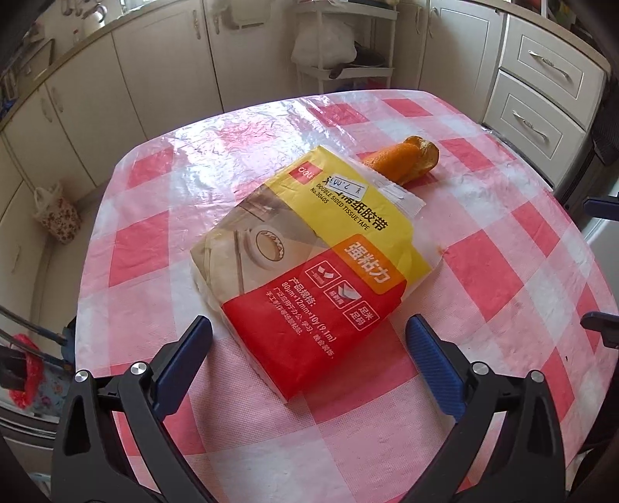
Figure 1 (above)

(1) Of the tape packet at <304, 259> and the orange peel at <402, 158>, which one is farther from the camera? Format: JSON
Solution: {"estimate": "orange peel"}
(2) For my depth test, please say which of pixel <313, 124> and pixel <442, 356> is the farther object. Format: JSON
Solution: {"estimate": "pixel <313, 124>"}
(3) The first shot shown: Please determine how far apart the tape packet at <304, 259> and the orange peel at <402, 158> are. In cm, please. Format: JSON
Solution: {"estimate_cm": 11.5}
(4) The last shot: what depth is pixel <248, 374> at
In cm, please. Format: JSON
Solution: {"estimate_cm": 10.0}
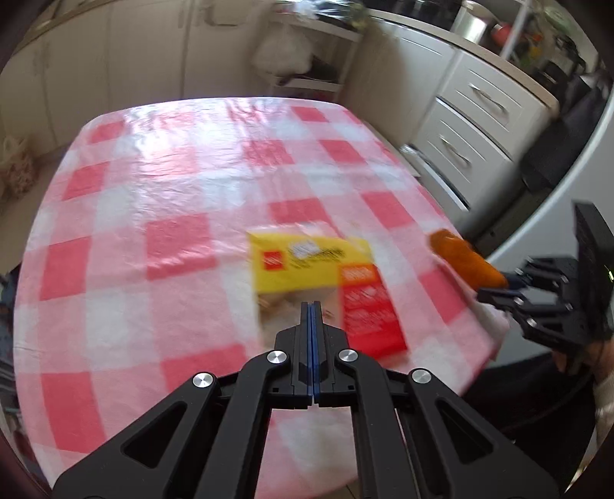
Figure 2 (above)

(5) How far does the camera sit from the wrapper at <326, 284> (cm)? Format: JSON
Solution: {"estimate_cm": 16.4}
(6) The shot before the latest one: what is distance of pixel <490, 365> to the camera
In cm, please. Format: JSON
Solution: {"estimate_cm": 9.3}
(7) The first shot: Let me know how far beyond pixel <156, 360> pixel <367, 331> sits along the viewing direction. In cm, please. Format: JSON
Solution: {"estimate_cm": 2.8}
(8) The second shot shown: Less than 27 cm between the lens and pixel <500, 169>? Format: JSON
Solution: {"estimate": false}
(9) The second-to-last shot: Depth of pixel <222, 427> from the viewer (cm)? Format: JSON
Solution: {"estimate_cm": 8.3}
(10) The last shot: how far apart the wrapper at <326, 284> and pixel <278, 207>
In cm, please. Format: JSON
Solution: {"estimate_cm": 8.8}
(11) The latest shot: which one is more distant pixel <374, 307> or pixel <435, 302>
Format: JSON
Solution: {"estimate": "pixel <435, 302>"}
